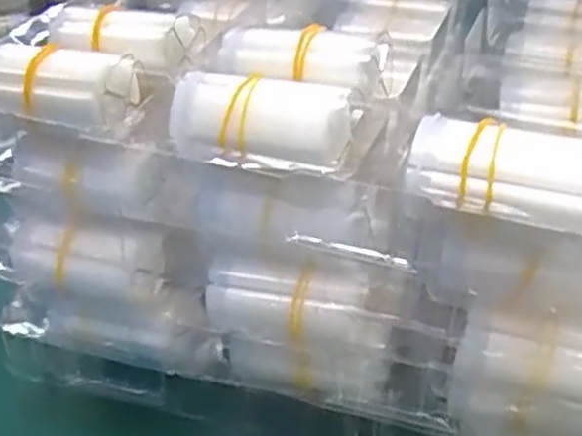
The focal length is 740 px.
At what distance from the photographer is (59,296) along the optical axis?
0.36m

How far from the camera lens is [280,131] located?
0.905 feet

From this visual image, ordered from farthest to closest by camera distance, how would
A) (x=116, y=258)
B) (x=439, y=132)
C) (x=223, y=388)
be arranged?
(x=223, y=388) → (x=116, y=258) → (x=439, y=132)

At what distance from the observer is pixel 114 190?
32.6cm

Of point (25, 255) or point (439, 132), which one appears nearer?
point (439, 132)

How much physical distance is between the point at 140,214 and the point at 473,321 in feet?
0.48

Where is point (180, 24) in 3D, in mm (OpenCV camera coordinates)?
(-51, -90, 344)

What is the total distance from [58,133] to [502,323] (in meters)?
0.21

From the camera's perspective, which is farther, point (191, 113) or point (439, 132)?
point (191, 113)

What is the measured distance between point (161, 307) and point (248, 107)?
0.372 feet

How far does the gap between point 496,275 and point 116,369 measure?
195 millimetres

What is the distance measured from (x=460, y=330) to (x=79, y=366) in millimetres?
192

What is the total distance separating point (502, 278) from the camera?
0.28 metres

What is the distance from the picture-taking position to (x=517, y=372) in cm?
28.2

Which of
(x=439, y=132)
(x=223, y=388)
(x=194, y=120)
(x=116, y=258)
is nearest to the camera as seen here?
(x=439, y=132)

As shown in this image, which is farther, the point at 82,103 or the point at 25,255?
the point at 25,255

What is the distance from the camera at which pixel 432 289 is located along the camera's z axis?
290mm

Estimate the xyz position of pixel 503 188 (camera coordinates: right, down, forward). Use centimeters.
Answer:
(6.9, -1.0, 24.5)

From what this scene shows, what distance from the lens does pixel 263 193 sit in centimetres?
30.3

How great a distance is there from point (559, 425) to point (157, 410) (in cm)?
19.3

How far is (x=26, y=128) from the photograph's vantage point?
341 mm

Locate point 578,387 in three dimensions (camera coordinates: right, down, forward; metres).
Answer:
(0.107, 0.064, 0.281)

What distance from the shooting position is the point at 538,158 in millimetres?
245
